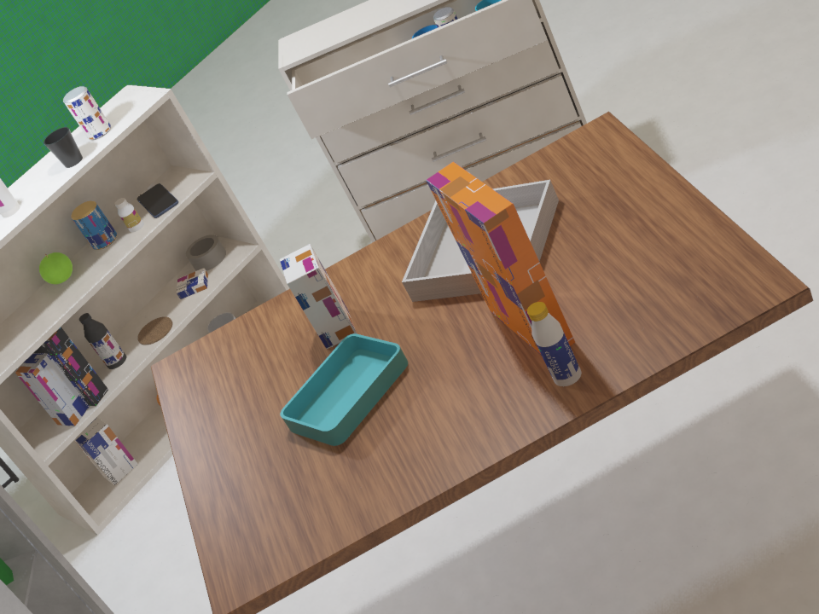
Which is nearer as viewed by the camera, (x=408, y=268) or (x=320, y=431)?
(x=320, y=431)

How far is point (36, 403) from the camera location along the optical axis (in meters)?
3.430

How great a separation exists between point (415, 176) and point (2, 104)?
2150 millimetres

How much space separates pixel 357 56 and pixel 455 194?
51.81 inches

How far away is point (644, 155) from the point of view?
2461 mm

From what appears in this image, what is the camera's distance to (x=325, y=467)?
216.2 cm

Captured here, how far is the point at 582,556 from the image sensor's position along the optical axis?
2.708 m

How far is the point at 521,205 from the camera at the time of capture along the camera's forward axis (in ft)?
8.177

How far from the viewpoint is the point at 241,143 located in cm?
476.0

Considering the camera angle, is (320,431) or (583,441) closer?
(320,431)

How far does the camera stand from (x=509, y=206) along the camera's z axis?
197.4cm

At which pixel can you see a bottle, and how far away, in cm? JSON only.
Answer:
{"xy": [553, 345], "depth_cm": 202.4}

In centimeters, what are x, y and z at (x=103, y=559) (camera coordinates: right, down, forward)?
(-77.4, 64.0, 331.7)

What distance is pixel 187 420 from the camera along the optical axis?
241.6 cm

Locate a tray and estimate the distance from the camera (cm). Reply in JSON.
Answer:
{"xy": [344, 389], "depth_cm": 229.3}

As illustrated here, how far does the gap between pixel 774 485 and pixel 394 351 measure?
0.888 m

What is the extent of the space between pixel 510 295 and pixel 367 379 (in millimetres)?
339

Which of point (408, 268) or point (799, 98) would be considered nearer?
point (408, 268)

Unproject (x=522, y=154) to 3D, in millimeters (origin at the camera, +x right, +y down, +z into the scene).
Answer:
(295, -397, 3420)
